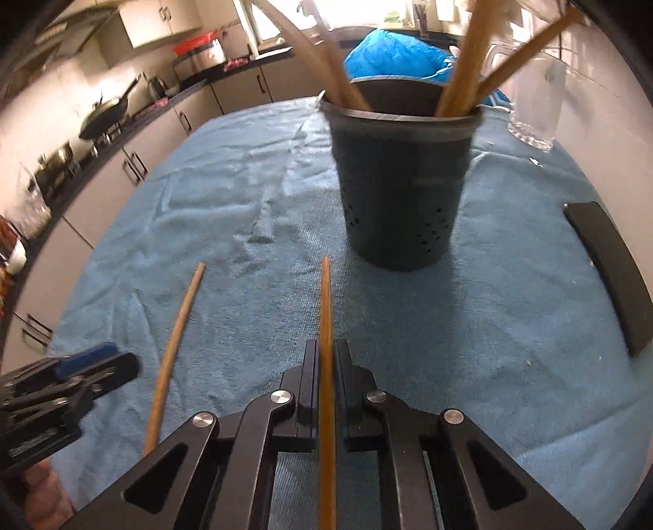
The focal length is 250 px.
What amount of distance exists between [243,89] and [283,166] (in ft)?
4.515

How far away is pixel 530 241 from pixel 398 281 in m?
0.121

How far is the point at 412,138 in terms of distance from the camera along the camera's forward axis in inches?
3.02

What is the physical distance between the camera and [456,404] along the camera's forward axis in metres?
0.106

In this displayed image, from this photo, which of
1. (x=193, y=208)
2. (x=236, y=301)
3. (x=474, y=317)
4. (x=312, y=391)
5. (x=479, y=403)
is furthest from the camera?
(x=193, y=208)

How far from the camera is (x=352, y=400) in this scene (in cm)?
7.8

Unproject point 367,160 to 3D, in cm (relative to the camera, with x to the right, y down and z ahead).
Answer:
(1.9, -5.1, 9.5)

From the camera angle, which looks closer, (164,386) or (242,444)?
(242,444)

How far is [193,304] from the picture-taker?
0.566 ft

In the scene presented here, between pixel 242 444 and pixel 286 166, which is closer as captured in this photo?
pixel 242 444

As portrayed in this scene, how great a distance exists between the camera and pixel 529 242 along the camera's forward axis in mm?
144

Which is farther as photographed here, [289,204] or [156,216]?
[156,216]

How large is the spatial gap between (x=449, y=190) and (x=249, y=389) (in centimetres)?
14.9

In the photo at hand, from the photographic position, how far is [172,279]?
0.626 ft

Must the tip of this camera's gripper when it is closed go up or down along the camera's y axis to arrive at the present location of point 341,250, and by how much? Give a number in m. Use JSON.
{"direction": "up", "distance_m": 0.058}

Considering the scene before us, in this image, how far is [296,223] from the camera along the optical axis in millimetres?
195

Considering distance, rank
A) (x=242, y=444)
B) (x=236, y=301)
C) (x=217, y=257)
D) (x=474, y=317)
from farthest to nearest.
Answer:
(x=217, y=257) > (x=236, y=301) > (x=474, y=317) > (x=242, y=444)

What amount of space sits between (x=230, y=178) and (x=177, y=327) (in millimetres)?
183

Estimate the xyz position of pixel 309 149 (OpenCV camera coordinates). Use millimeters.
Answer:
(-14, -151, 258)

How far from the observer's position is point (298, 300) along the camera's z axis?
158 mm

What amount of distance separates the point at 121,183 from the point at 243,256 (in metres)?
1.022

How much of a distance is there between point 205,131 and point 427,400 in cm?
56.2

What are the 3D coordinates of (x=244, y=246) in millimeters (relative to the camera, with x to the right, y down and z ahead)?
(-62, -28, 192)

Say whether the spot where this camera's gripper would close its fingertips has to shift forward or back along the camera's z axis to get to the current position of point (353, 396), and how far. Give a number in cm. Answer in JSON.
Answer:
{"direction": "back", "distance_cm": 4.9}

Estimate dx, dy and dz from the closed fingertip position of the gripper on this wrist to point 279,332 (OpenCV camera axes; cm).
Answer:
(-2.6, -0.6, 1.9)

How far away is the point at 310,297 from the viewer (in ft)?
0.516

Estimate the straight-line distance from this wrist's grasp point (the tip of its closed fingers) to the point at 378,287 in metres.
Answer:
0.052
